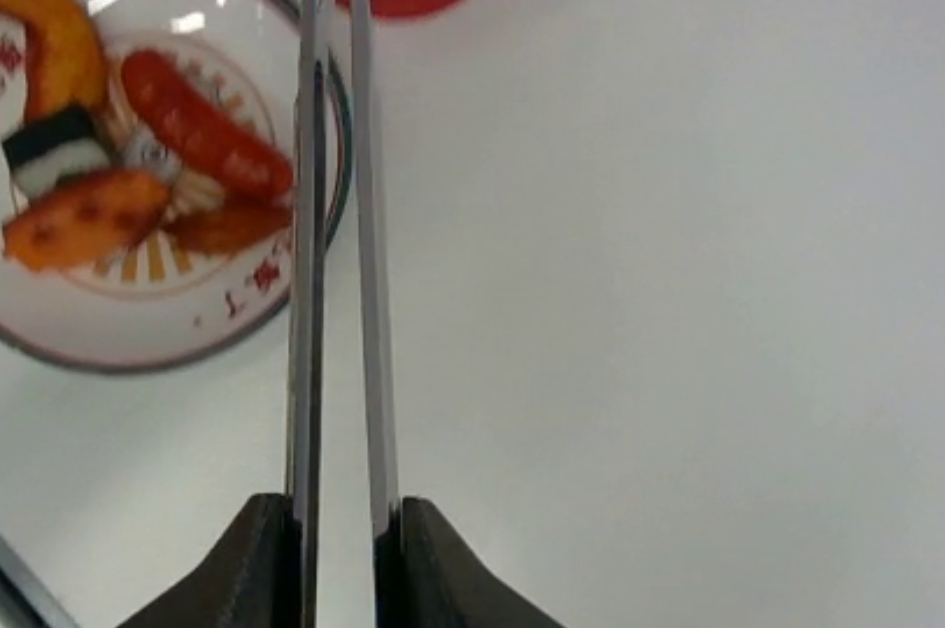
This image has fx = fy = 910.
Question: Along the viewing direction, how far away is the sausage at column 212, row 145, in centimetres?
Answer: Roughly 39.3 centimetres from the viewpoint.

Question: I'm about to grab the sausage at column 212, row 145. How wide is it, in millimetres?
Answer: It measures about 25 millimetres.

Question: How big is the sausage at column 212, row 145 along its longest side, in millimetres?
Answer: 92 millimetres end to end.

